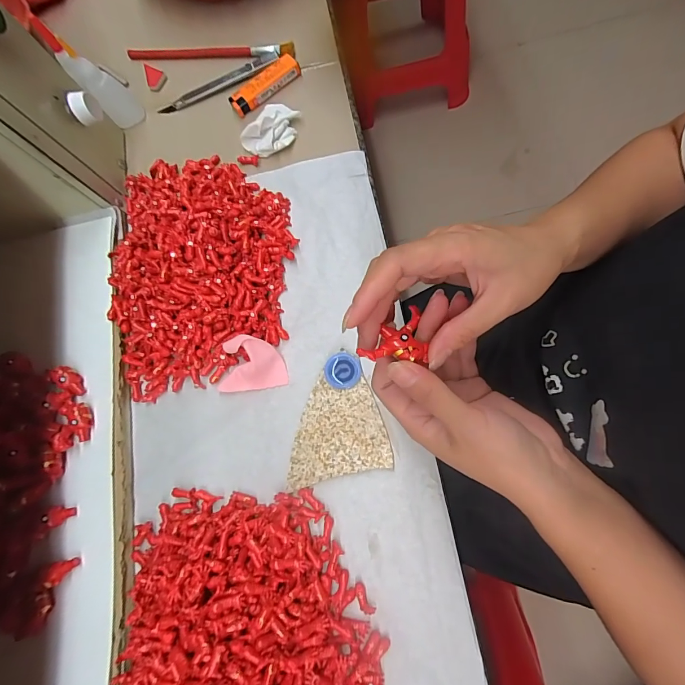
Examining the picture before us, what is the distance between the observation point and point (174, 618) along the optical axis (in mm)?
255

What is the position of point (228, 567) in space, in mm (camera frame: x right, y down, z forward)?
(-79, 159, 267)

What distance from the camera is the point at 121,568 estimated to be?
0.296 metres

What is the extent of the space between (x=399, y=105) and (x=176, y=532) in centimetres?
131.6

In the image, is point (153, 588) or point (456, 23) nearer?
point (153, 588)

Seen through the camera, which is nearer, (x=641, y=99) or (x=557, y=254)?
(x=557, y=254)

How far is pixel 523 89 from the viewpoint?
132.9 centimetres

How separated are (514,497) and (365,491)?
121 millimetres

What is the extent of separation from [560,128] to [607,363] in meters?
1.663

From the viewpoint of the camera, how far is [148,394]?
339mm

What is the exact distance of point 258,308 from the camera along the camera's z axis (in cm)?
32.8

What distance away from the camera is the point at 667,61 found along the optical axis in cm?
131.7

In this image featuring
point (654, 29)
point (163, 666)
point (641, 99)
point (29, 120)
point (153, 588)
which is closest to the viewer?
point (163, 666)

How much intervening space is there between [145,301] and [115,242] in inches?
3.21

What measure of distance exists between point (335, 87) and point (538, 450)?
0.406m

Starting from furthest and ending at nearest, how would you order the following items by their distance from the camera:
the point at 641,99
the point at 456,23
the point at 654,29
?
1. the point at 641,99
2. the point at 654,29
3. the point at 456,23

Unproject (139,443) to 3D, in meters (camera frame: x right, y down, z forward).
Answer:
(-0.172, 0.087, 0.331)

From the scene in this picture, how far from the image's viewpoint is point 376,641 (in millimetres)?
260

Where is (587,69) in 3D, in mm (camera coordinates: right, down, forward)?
(884, -980, 1294)

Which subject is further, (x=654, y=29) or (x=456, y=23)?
(x=654, y=29)

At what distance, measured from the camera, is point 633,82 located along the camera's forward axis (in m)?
1.350

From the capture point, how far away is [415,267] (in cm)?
18.6

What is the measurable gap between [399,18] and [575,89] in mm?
700
